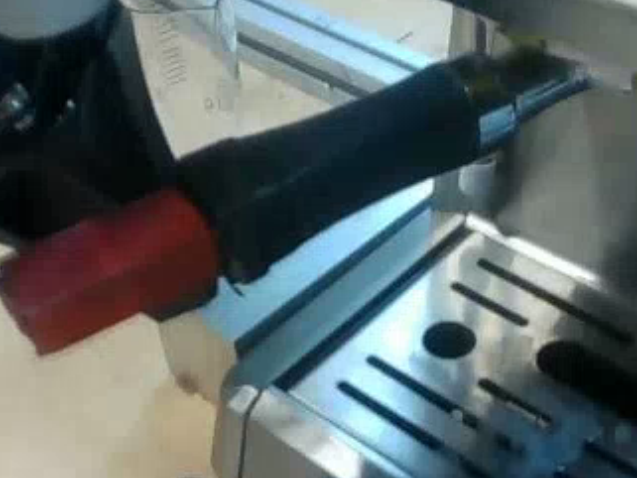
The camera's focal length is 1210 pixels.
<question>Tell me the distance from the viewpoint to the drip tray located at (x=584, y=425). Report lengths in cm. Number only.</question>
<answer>39.6</answer>
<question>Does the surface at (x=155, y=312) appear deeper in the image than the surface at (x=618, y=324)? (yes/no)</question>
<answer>No.</answer>
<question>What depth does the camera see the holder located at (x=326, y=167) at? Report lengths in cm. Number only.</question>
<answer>33.3</answer>
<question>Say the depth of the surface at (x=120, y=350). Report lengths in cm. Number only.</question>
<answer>52.5</answer>
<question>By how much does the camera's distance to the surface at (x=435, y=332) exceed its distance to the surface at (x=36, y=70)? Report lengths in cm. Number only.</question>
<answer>17.3</answer>
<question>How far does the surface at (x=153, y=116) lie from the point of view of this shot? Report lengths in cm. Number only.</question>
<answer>29.4</answer>
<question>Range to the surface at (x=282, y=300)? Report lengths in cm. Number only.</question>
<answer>46.3</answer>
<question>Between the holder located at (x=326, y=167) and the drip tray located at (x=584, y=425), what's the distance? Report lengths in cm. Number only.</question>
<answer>13.3</answer>
